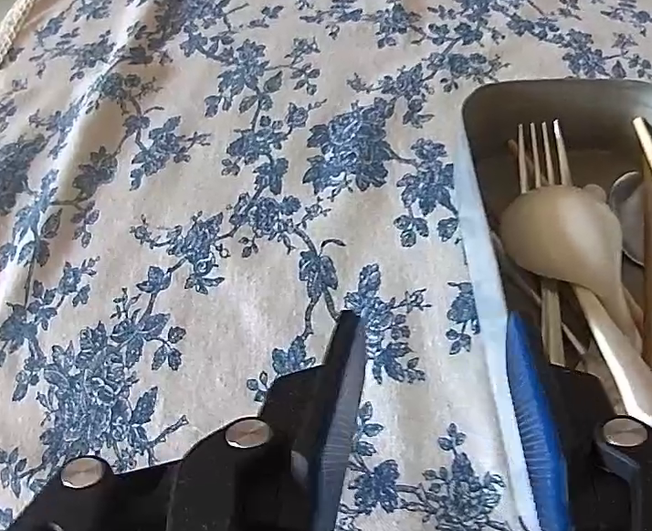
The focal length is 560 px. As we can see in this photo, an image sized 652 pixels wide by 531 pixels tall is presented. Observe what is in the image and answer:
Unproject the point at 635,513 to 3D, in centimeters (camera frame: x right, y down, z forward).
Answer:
(4.0, 3.6, 6.4)

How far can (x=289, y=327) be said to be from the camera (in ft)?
0.84

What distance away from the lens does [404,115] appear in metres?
0.32

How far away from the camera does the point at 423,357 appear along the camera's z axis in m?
0.24

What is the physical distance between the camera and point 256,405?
0.24 m

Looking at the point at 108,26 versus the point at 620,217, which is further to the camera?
the point at 108,26

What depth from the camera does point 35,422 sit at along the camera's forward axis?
0.785ft

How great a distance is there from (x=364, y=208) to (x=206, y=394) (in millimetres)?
121

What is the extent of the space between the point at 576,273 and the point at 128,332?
207mm

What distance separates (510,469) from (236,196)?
0.628 ft

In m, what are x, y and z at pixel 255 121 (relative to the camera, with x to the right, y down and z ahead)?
(-0.044, -0.084, 0.327)

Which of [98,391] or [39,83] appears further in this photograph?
[39,83]

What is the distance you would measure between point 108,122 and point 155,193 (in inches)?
2.87

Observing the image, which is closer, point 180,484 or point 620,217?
point 180,484

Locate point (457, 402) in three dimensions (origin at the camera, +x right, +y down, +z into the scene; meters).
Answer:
(0.053, 0.059, 0.229)

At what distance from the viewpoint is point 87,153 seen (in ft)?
1.05

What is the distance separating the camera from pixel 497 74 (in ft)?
1.09

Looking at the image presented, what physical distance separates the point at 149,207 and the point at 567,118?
23.0 centimetres

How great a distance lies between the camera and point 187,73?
1.172ft

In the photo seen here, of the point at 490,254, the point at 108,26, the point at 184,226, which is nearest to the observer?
the point at 490,254

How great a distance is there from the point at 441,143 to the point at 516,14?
0.487ft

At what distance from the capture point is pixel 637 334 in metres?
0.21

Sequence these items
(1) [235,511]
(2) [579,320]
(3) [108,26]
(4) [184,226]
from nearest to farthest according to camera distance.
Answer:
(1) [235,511]
(2) [579,320]
(4) [184,226]
(3) [108,26]
